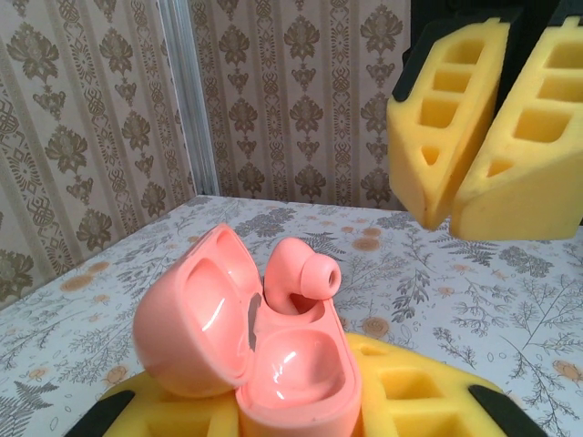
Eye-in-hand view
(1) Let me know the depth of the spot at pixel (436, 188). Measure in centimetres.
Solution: 9.1 centimetres
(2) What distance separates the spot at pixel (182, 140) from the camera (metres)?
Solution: 0.775 metres
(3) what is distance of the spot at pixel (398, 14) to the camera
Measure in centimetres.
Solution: 55.8 centimetres
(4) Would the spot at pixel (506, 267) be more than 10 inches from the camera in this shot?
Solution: yes
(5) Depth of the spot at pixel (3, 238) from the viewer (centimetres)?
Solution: 46.9 centimetres
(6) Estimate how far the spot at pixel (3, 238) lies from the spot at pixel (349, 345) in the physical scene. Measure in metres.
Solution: 0.561 metres
